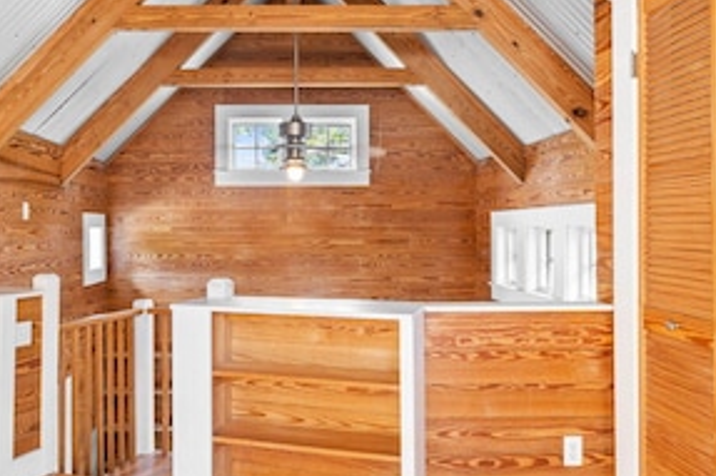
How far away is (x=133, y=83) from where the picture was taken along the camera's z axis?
598 cm

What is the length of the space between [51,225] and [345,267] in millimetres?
2906

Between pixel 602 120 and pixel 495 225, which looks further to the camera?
pixel 495 225

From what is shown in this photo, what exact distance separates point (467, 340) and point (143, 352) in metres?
4.25

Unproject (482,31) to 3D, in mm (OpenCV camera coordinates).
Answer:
(716, -1223, 4559)

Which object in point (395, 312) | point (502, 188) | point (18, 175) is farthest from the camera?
point (502, 188)

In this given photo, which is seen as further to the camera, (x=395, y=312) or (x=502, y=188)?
(x=502, y=188)

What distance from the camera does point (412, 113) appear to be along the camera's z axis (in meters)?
7.72

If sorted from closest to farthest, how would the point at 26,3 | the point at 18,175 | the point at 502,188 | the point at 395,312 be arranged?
the point at 395,312 → the point at 26,3 → the point at 18,175 → the point at 502,188

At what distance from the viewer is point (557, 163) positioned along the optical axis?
5.72m

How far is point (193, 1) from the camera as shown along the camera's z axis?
5908 mm

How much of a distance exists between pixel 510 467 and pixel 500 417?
205mm

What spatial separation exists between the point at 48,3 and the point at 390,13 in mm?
2018

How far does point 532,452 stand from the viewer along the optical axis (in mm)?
3187

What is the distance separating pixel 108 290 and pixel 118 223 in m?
0.69

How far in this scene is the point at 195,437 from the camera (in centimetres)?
320

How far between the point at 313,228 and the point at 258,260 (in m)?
0.64

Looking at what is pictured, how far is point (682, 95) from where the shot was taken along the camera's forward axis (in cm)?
261

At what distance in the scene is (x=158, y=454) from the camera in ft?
21.3

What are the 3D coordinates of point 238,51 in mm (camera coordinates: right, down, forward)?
(-1188, -1824, 7317)

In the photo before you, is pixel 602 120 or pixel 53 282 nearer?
pixel 602 120

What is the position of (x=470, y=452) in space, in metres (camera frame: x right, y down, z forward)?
(0.44, 0.87, 3.17)

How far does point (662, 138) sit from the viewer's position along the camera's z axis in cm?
274
